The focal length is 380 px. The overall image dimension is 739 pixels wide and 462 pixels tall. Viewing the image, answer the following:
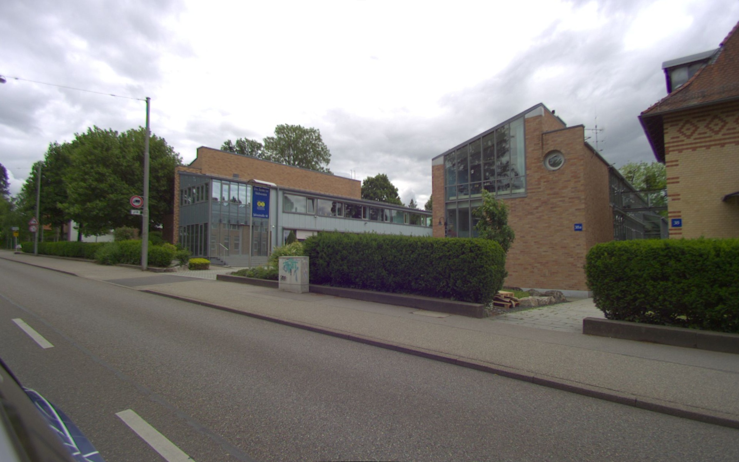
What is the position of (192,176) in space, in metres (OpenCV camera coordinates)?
(-13.17, -3.96, 29.54)

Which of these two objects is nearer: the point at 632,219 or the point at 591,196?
the point at 591,196

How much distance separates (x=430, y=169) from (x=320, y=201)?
2097 centimetres

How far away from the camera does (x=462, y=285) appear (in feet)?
28.6

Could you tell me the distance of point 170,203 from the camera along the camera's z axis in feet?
124

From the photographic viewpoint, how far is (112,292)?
11.6 m

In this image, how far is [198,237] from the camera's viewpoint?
28658 millimetres

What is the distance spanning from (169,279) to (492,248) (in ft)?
41.9

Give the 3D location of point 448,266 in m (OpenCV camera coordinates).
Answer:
(1.97, 0.84, 8.92)

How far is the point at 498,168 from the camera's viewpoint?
22.9 m

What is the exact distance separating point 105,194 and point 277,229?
1625 centimetres

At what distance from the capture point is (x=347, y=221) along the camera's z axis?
3856 centimetres

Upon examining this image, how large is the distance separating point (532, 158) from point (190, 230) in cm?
2452

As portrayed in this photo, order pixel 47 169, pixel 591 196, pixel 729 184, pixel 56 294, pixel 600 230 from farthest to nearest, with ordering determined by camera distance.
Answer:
pixel 47 169, pixel 600 230, pixel 591 196, pixel 729 184, pixel 56 294

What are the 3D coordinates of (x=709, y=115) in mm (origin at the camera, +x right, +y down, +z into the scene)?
(12407, -3968, 13758)

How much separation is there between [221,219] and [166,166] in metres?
9.61

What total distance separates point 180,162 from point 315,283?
2757 cm

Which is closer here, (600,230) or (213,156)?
(600,230)

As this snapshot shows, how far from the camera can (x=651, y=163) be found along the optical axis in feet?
187

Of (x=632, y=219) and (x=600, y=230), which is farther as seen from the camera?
(x=632, y=219)

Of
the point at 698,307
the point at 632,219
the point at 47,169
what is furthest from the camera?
the point at 47,169

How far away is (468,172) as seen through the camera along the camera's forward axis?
783 inches

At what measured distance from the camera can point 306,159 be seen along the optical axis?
61.5 metres
